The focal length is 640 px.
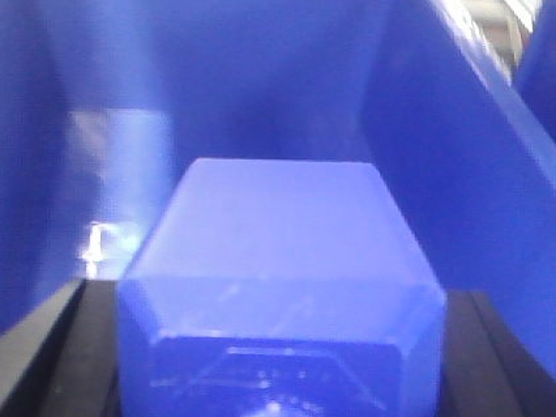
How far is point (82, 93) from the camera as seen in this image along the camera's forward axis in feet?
1.849

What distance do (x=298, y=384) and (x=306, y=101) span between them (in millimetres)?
546

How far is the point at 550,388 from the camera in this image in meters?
0.086

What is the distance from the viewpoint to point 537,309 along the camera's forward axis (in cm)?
35.8

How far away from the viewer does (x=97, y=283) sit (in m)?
0.110

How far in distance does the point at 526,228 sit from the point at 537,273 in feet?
0.086

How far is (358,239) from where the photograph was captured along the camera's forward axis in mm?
96

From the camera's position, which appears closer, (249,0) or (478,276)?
(478,276)

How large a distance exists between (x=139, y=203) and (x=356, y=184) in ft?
1.360

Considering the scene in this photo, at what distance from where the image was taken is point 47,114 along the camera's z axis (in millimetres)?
534

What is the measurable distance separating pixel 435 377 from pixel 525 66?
0.568 meters

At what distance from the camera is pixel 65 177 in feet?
1.699

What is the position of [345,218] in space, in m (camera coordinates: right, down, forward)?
(0.010, 0.002, 0.102)

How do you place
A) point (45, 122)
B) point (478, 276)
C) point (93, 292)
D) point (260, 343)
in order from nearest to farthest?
point (260, 343) → point (93, 292) → point (478, 276) → point (45, 122)

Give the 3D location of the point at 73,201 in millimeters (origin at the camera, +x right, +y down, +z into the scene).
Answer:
(-159, -5, 500)

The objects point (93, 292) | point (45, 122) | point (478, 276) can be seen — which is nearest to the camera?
point (93, 292)

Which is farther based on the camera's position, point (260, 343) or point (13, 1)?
point (13, 1)

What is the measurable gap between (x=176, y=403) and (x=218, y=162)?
0.058 metres

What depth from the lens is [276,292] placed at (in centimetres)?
8.3

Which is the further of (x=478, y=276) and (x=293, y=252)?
(x=478, y=276)

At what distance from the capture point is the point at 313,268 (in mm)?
89

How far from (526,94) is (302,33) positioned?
21.3cm

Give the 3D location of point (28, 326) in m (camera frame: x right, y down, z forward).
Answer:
(-0.036, 0.017, 0.094)
